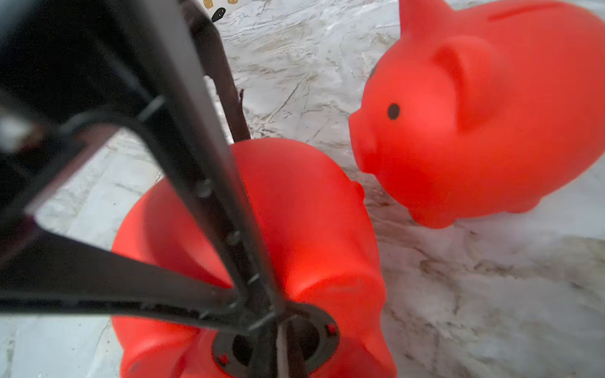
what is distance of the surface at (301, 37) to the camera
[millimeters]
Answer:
383 millimeters
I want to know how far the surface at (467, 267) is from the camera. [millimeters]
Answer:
160 millimeters
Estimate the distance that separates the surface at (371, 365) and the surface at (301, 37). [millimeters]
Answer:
394 millimeters
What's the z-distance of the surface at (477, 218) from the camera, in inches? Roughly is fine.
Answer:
7 inches
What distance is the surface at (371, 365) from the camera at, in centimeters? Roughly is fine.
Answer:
10 centimeters
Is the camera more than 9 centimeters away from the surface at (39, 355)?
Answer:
yes
